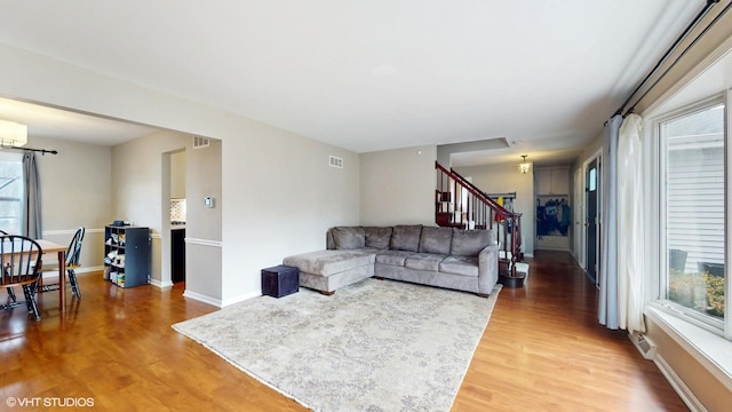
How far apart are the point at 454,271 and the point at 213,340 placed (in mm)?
3258

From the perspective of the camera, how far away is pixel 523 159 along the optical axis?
728 cm

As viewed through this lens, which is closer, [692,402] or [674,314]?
[692,402]

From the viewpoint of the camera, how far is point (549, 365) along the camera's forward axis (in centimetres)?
234

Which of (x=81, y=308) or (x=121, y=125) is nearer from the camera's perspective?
(x=81, y=308)

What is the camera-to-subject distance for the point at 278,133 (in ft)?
15.0

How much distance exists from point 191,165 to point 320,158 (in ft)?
7.13

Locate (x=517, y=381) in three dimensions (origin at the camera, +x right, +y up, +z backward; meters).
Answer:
(1.13, -1.31, -2.12)

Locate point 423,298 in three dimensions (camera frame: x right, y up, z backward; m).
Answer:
(0.83, -1.32, -4.08)

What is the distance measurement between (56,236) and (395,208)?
6.48 m

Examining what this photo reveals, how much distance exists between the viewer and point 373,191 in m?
6.45

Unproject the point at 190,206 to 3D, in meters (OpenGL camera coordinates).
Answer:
(-2.59, -0.01, -4.20)

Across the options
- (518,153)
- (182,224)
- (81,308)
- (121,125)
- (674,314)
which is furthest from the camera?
(518,153)

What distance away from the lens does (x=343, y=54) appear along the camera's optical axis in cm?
231

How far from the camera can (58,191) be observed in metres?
5.35

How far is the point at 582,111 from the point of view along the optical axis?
12.1 ft

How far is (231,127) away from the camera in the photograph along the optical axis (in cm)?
385

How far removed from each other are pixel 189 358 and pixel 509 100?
164 inches

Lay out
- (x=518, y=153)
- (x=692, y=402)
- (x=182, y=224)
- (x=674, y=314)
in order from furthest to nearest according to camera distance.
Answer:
(x=518, y=153) → (x=182, y=224) → (x=674, y=314) → (x=692, y=402)

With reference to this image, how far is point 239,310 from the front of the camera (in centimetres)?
357

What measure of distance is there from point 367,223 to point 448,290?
2594mm

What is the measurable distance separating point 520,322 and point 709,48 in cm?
277
